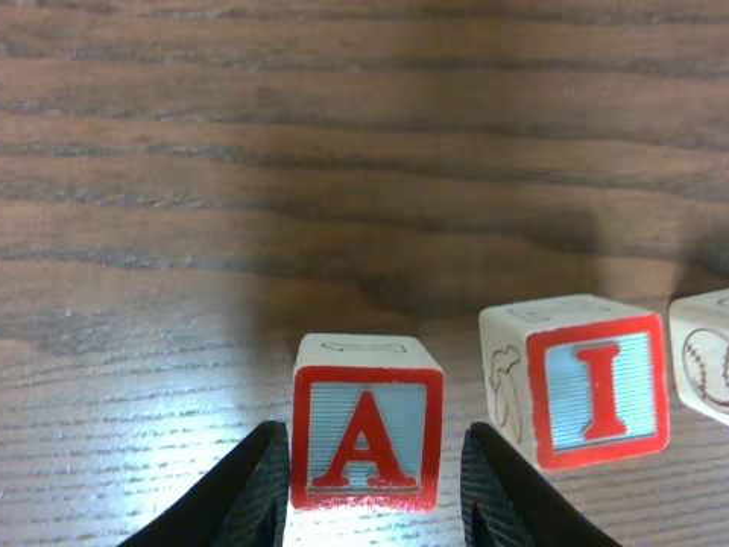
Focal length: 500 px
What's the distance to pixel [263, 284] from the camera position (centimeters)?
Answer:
Roughly 12.2 cm.
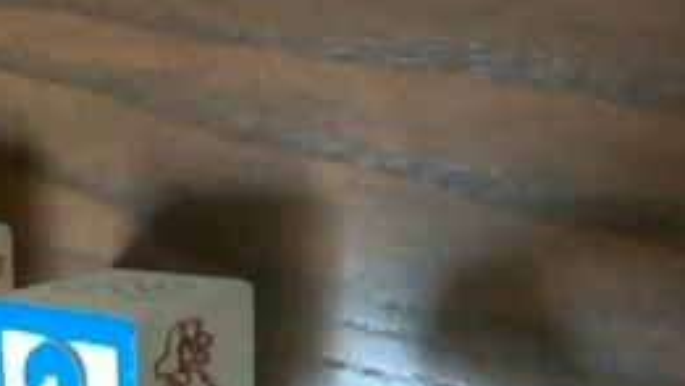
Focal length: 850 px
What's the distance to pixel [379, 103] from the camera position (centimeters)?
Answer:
Roughly 11.9 cm.
